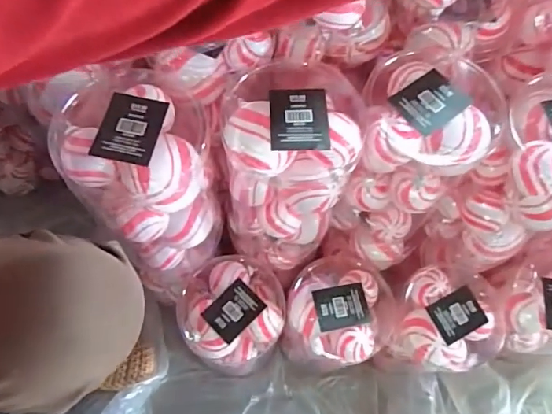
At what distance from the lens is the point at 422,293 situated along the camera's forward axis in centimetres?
55.4

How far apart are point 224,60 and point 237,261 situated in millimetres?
242

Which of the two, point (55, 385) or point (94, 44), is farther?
point (55, 385)

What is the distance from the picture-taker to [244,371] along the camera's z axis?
0.690 metres

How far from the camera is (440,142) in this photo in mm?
401

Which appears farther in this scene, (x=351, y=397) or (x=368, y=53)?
(x=351, y=397)

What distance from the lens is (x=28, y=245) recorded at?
0.341 metres

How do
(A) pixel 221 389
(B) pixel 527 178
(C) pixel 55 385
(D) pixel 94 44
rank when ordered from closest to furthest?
1. (D) pixel 94 44
2. (C) pixel 55 385
3. (B) pixel 527 178
4. (A) pixel 221 389

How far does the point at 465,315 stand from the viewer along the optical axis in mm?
535

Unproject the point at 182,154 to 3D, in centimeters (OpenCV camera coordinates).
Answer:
(-7.8, -4.4, 37.5)

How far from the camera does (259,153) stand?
1.277ft

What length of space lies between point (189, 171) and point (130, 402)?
41.5 cm

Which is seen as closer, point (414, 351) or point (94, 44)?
point (94, 44)

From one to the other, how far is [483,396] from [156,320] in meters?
0.504

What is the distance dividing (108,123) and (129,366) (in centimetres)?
42.1

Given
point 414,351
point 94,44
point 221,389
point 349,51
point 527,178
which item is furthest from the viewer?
point 221,389

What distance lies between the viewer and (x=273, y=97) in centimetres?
39.8

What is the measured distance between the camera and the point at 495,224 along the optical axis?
1.584ft

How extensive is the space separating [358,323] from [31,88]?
0.424 metres

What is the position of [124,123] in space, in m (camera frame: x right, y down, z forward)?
(-0.126, -0.069, 0.375)

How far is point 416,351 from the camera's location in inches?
20.71

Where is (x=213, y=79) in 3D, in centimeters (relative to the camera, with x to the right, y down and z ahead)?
(-6.0, -12.2, 43.1)

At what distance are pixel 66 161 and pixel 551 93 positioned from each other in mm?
443
